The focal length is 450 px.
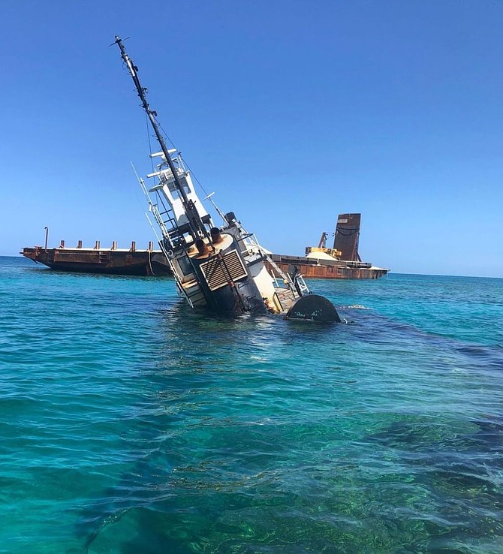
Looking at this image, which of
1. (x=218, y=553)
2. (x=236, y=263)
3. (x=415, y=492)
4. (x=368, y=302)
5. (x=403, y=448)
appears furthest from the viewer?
(x=368, y=302)

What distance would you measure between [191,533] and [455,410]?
6.08m

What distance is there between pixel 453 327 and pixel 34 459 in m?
22.5

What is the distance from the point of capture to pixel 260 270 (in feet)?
75.0

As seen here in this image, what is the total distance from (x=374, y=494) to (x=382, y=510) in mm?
333

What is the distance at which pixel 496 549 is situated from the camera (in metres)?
4.18

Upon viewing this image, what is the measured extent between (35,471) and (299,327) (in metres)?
14.4

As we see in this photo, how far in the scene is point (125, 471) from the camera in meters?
5.68

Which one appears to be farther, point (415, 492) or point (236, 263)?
point (236, 263)

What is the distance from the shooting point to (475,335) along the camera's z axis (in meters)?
21.1

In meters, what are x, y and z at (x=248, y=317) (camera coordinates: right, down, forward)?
(-0.12, 1.88, 20.97)

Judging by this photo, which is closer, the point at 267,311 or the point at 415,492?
the point at 415,492

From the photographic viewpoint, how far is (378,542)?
4.32 metres

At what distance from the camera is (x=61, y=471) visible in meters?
5.54

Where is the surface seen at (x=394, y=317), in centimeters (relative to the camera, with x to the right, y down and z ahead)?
(866, 248, 2714)

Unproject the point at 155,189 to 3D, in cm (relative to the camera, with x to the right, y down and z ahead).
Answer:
(-550, -499, 2555)

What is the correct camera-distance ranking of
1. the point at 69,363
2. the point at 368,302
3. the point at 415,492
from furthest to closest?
the point at 368,302
the point at 69,363
the point at 415,492

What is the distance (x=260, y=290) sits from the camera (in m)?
22.8

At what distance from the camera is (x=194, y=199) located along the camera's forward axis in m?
25.6

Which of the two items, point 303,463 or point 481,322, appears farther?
point 481,322

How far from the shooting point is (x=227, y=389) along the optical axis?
9.55 meters

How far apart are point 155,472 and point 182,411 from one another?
7.66ft

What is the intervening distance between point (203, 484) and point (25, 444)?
277 centimetres
